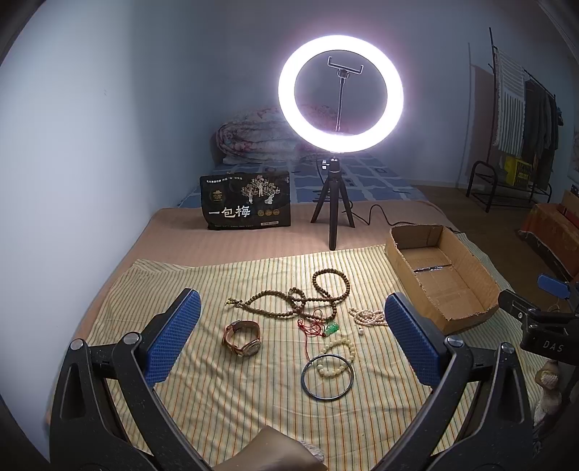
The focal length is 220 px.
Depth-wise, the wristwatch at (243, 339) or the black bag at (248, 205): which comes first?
I'd say the wristwatch.
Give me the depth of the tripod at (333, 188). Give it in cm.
I'd estimate 50.1 centimeters.
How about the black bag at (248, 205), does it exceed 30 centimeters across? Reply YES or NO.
NO
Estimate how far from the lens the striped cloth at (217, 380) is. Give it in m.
The depth is 0.251 meters.
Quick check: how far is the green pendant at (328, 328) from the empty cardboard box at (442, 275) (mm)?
About 283 millimeters apart.
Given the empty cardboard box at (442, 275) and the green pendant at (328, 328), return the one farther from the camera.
I think the empty cardboard box.
